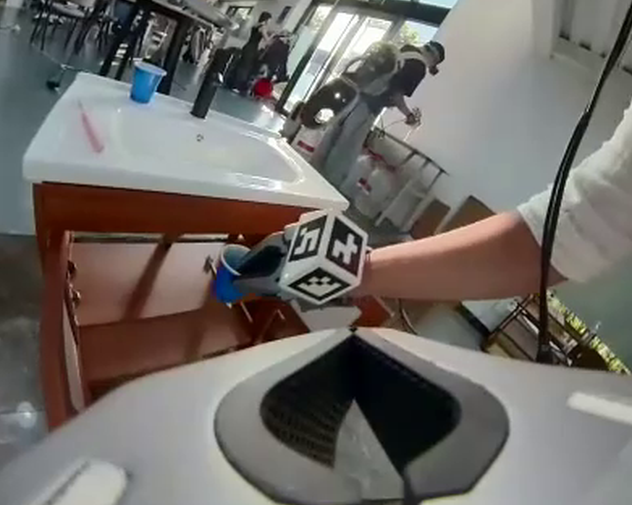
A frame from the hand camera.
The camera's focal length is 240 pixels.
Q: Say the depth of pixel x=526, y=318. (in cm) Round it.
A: roughly 175cm
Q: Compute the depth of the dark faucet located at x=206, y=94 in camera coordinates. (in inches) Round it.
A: roughly 20in
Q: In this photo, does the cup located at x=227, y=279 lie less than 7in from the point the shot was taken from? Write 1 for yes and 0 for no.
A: 0
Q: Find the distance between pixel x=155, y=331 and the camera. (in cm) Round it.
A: roughly 75cm
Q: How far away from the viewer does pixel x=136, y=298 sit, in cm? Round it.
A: roughly 51cm
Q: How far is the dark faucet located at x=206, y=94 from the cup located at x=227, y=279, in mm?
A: roughly 449mm
